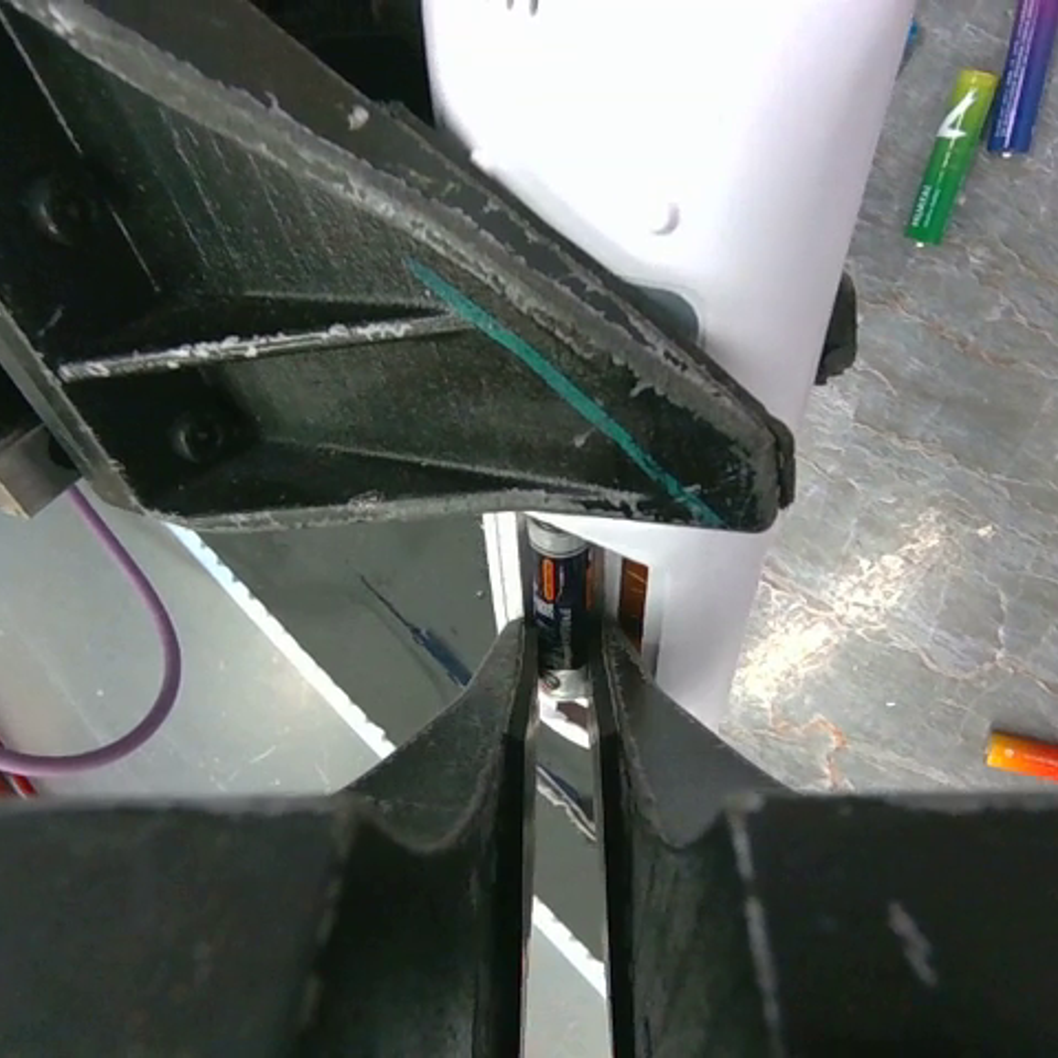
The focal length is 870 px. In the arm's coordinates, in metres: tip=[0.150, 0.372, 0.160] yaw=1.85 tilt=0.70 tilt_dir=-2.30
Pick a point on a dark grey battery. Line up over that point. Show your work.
Dark grey battery: at (560, 552)
Spot straight below the gripper: (560, 635)
Error right in the image ≈ 0.006 m
Error up in the image ≈ 0.020 m
Image right, in the arm's axes = (cos(yaw), sin(yaw)) = (cos(1.85), sin(1.85)) = (-0.276, 0.961)
Image up, in the arm's axes = (-sin(yaw), cos(yaw)) = (-0.961, -0.276)
Move = error right × image right + error up × image up = 0.006 × (-0.276, 0.961) + 0.020 × (-0.961, -0.276) = (-0.021, 0.000) m
Goal = tip + move = (0.150, 0.372) + (-0.021, 0.000) = (0.129, 0.372) m
Length of the move = √((-0.021)² + 0.000²) = 0.021 m
Already lined up (within 0.02 m)? 0.021 ≥ 0.02, so no
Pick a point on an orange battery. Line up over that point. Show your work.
Orange battery: at (1015, 754)
Spot straight below the gripper: (560, 635)
Error right in the image ≈ 0.089 m
Error up in the image ≈ -0.085 m
Image right, in the arm's axes = (cos(yaw), sin(yaw)) = (cos(1.85), sin(1.85)) = (-0.276, 0.961)
Image up, in the arm's axes = (-sin(yaw), cos(yaw)) = (-0.961, -0.276)
Move = error right × image right + error up × image up = 0.089 × (-0.276, 0.961) + (-0.085) × (-0.961, -0.276) = (0.057, 0.109) m
Goal = tip + move = (0.150, 0.372) + (0.057, 0.109) = (0.207, 0.481) m
Length of the move = √(0.057² + 0.109²) = 0.123 m
Already lined up (within 0.02 m)? 0.123 ≥ 0.02, so no
